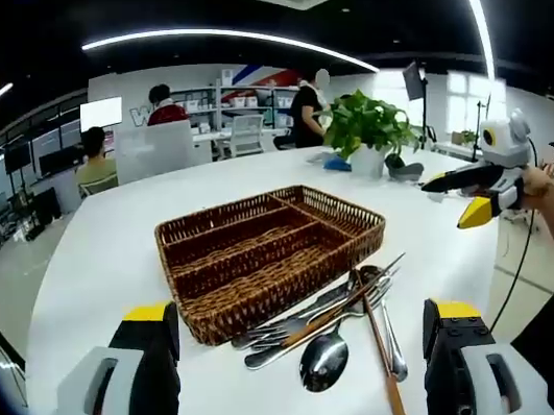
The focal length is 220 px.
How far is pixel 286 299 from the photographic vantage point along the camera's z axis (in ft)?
0.818

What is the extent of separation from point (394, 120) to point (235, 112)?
4.028 metres

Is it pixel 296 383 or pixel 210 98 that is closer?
pixel 296 383

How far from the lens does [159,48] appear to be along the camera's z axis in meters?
2.761

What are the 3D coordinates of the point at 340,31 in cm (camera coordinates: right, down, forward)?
(108.8, -317.1, 290.9)

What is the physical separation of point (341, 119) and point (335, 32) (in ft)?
12.250

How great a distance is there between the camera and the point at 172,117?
179.1 cm

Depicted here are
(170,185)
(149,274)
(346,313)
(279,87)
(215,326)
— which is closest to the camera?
(215,326)

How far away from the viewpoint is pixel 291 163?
1032 millimetres

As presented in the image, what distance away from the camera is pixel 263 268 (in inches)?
12.81

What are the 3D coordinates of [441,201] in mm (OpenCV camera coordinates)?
(515, -20, 552)

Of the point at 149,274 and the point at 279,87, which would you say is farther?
the point at 279,87

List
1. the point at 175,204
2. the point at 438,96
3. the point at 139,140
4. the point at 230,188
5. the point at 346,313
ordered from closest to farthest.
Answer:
the point at 346,313 → the point at 175,204 → the point at 230,188 → the point at 139,140 → the point at 438,96

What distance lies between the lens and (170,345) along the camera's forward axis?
0.075m

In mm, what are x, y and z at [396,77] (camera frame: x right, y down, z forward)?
(2506, -2786, 3585)

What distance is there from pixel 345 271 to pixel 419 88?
202.0 centimetres

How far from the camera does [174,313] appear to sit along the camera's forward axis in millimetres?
98

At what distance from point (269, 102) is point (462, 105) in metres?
3.788

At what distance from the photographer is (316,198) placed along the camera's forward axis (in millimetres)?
501

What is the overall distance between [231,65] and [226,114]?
3.901 feet

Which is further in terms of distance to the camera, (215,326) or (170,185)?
(170,185)

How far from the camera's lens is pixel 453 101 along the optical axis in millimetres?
2918

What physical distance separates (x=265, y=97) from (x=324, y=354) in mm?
3924
